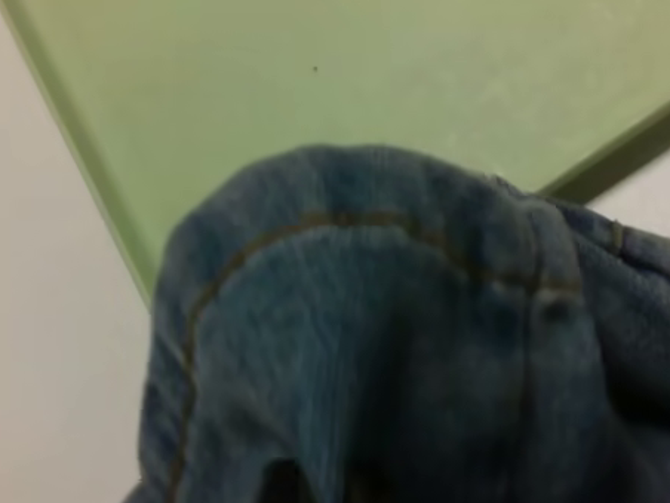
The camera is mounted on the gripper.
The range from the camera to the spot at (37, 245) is 11 in.
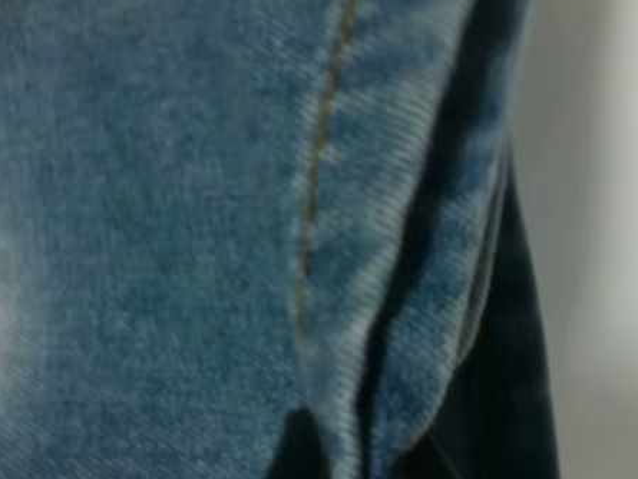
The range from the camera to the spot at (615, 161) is 7 in.
